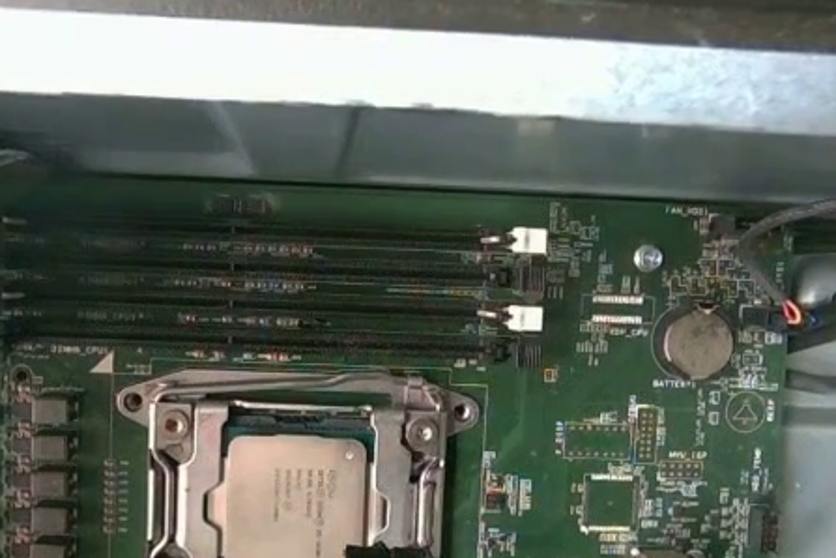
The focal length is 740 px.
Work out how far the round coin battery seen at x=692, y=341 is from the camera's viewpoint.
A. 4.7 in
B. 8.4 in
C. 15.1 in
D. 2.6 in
B
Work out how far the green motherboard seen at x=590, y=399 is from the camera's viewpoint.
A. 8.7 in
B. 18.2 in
A
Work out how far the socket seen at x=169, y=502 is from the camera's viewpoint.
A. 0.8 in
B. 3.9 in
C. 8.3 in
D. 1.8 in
C
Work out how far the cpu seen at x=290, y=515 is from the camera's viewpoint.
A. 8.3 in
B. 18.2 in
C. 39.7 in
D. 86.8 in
A
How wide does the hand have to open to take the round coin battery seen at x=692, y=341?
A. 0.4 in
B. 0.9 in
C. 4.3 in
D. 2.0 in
B
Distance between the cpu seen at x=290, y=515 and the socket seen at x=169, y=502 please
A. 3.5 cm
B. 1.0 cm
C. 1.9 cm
A
